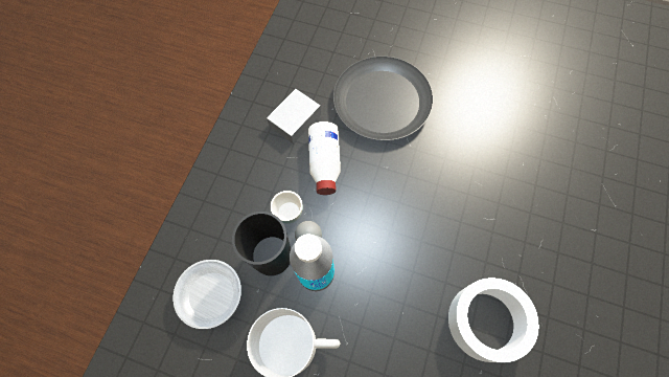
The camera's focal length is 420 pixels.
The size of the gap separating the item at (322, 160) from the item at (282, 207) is 2.7 cm.
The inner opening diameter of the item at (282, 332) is 8.0 cm.
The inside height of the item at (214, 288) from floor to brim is 1.9 cm.
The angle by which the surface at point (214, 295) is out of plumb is 90°.
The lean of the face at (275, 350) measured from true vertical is 90°.
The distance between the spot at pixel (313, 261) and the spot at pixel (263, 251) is 16.2 cm.
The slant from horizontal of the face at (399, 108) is 0°.
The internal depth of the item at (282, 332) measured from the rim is 6.6 cm.
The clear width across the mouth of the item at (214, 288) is 8.9 cm.
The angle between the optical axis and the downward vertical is 22°.
